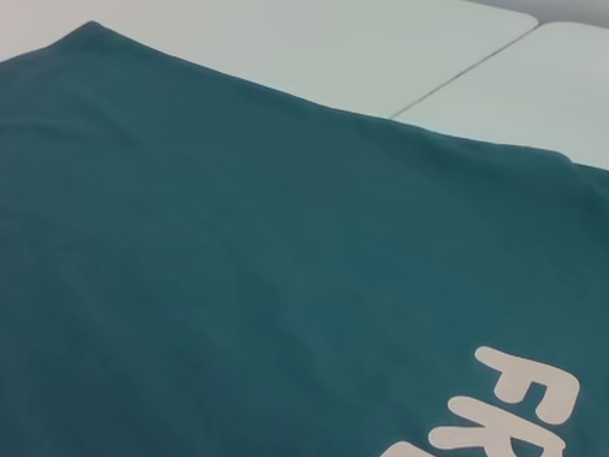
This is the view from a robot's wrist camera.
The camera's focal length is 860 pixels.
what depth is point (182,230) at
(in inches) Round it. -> 18 inches
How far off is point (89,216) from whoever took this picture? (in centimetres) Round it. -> 48 centimetres
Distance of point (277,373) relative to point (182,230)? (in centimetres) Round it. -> 12 centimetres
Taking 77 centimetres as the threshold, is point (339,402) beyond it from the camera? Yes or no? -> no
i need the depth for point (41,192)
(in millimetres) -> 500 millimetres
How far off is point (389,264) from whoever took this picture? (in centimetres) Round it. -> 44 centimetres
